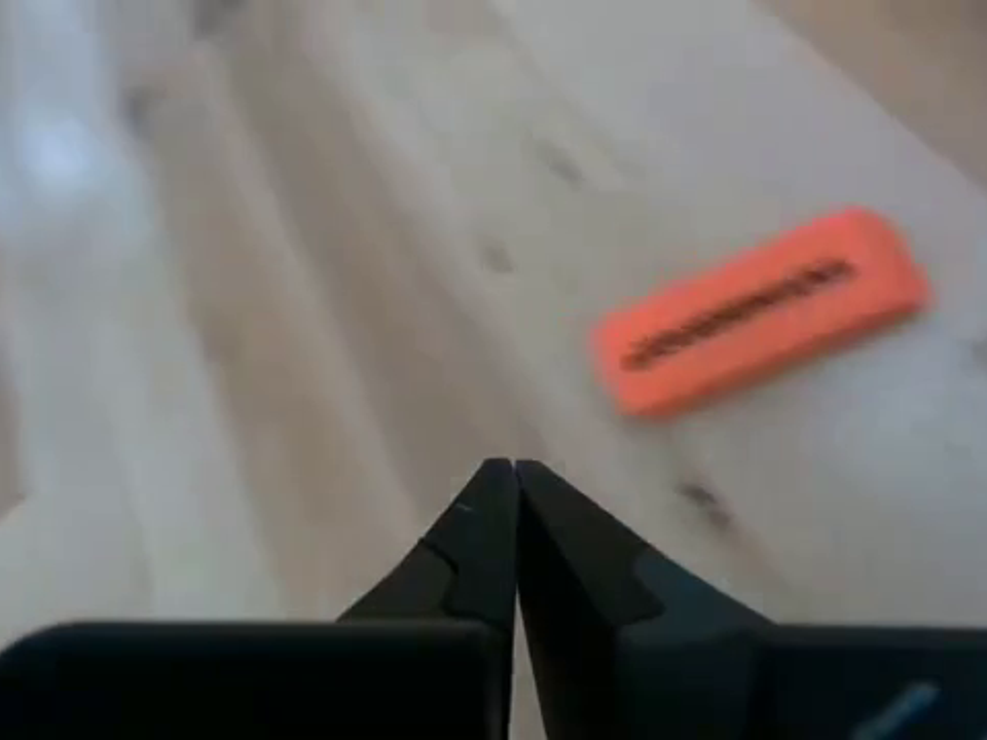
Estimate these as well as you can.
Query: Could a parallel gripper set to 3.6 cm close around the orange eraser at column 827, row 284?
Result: Yes.
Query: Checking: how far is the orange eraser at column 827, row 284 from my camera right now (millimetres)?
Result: 129
